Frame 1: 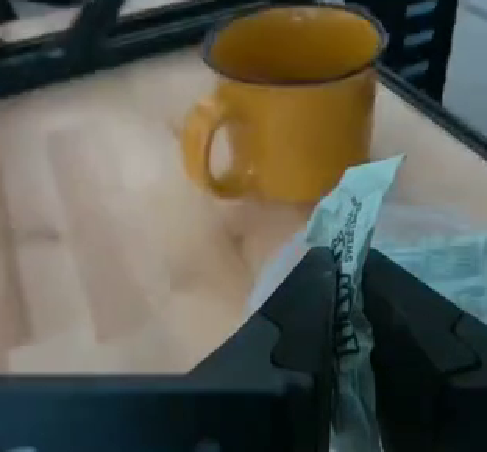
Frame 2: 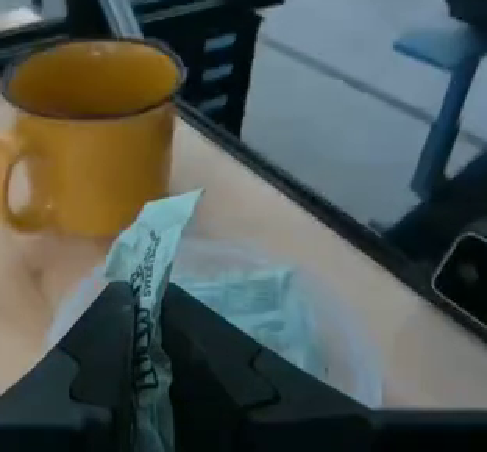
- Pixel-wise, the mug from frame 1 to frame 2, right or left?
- Left
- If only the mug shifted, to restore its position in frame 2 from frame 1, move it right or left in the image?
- Left
